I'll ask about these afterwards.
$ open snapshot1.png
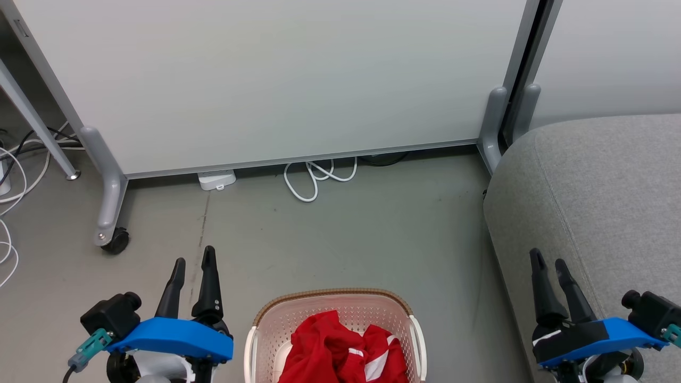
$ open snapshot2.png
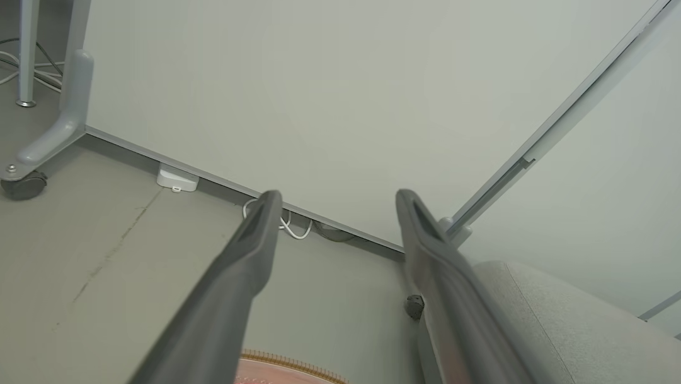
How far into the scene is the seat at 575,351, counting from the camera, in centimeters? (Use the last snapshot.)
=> Approx. 47.0 centimetres.
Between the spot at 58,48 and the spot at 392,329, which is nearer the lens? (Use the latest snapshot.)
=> The spot at 392,329.
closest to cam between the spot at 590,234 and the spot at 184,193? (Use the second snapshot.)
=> The spot at 184,193.
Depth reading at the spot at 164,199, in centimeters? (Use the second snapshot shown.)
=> Approx. 74.0 centimetres.
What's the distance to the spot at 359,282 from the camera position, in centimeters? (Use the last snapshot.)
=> Approx. 86.8 centimetres.
